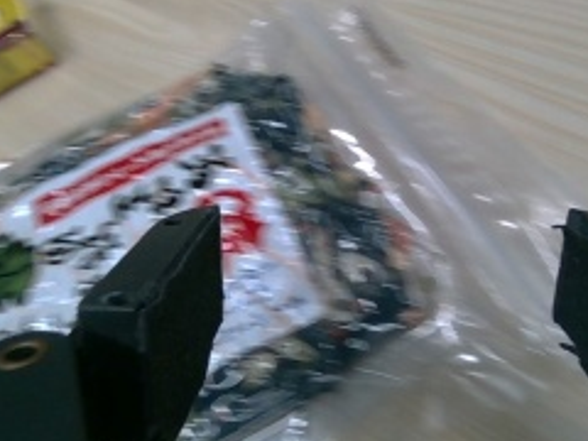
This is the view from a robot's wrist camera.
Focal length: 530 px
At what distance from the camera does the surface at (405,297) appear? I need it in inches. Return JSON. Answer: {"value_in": 6.2}
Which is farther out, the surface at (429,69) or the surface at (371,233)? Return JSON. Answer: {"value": "surface at (429,69)"}
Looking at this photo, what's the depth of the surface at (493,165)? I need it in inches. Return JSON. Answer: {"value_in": 7.0}
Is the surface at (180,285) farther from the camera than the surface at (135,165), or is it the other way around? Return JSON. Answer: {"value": "surface at (135,165)"}
